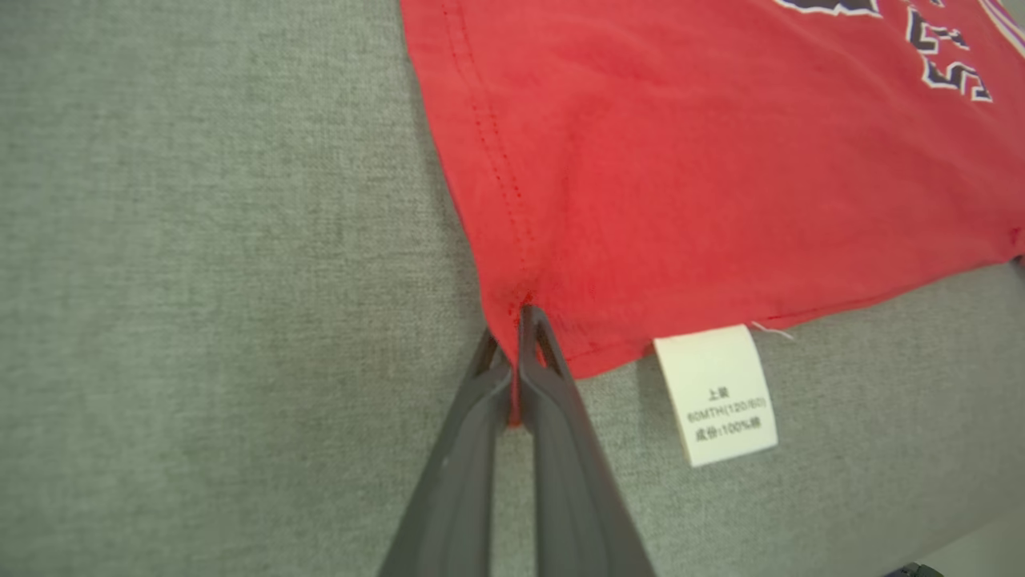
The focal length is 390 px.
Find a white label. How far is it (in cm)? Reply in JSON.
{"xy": [709, 361], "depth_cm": 9.6}
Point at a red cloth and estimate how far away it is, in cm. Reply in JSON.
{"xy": [721, 171], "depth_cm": 12.0}
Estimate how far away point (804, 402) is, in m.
0.113
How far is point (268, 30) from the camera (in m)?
0.095
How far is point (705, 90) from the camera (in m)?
0.125
